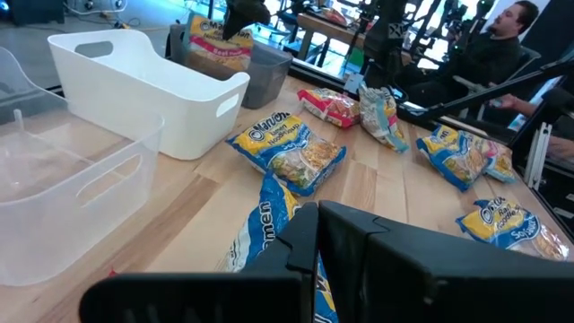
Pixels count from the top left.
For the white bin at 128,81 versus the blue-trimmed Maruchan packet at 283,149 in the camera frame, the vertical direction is up.
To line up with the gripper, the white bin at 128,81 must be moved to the right in this image.
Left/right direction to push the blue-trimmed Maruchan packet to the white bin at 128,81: left.
